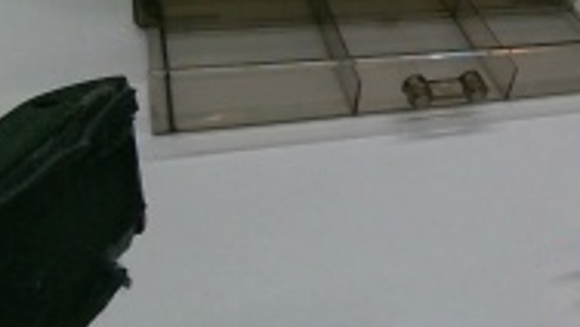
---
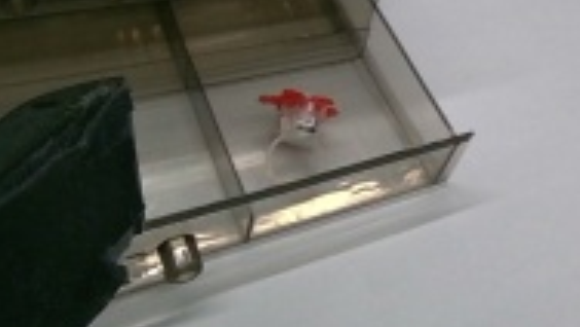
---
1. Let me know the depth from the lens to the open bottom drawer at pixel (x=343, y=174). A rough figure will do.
21cm.
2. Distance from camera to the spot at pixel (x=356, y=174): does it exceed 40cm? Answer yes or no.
No.
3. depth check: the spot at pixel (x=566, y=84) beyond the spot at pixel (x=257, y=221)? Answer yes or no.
Yes.
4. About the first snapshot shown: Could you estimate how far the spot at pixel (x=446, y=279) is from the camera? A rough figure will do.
22cm.
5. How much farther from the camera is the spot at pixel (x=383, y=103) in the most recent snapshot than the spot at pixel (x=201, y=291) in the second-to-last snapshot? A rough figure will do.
5cm.
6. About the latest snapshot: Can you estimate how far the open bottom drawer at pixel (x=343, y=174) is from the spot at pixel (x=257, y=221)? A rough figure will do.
3cm.
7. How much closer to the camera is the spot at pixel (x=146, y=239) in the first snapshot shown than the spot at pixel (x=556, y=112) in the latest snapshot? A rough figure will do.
5cm.
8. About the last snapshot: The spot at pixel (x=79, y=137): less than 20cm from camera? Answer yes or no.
Yes.
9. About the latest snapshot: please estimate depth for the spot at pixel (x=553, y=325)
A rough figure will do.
22cm.
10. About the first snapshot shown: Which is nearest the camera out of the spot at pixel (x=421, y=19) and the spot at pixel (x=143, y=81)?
The spot at pixel (x=143, y=81).
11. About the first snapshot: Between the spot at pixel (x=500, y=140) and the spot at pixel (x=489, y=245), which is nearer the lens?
The spot at pixel (x=489, y=245).
